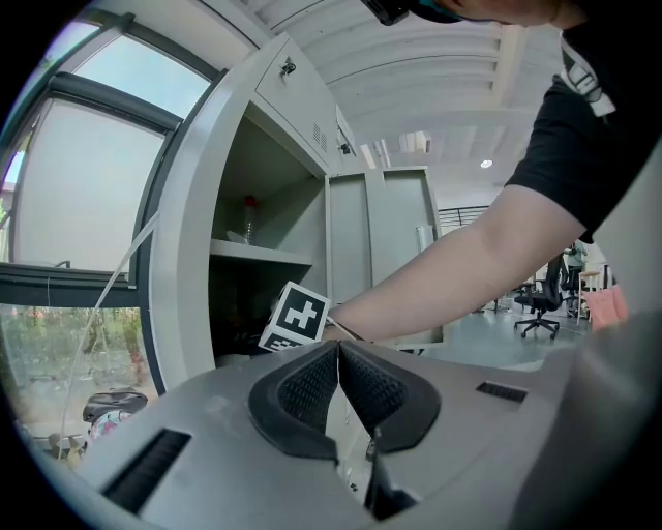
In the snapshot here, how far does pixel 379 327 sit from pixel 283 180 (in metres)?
0.421

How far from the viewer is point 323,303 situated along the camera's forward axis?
203 millimetres

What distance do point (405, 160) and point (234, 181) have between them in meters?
5.722

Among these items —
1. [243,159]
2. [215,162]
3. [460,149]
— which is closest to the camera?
[215,162]

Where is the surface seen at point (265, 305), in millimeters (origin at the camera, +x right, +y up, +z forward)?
(-209, -129, 451)

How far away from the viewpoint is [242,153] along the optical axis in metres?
0.259

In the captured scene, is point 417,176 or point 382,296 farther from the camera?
point 417,176

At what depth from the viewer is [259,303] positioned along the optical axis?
463 millimetres

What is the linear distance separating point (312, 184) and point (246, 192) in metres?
0.225

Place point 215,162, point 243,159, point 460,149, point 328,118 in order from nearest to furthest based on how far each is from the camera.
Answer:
1. point 215,162
2. point 243,159
3. point 328,118
4. point 460,149

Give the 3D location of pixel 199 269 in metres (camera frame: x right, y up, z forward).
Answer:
(-0.121, -0.005, 0.115)

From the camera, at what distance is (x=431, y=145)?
11.630 ft

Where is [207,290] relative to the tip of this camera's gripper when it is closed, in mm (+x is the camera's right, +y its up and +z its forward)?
(-124, 29, 11)

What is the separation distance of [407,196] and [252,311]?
561 mm

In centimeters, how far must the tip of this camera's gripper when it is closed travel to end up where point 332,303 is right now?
23.4

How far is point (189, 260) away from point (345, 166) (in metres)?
0.549

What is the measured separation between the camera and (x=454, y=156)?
3.557 m

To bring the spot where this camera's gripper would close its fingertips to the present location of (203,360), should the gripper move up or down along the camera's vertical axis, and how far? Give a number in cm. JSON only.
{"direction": "down", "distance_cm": 3.5}

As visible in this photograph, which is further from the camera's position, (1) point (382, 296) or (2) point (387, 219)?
(2) point (387, 219)

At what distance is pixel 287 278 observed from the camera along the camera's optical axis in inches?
16.41

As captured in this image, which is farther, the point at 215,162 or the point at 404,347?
the point at 404,347

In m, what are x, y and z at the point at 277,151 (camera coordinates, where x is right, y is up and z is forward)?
(-0.113, 0.230, 0.269)

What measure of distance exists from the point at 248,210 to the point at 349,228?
0.360 m

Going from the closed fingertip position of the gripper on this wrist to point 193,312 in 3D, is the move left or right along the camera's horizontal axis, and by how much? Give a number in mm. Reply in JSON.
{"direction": "left", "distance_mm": 130}

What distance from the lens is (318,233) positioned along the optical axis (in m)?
0.386

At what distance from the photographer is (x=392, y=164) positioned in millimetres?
4524

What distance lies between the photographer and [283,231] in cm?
43.7
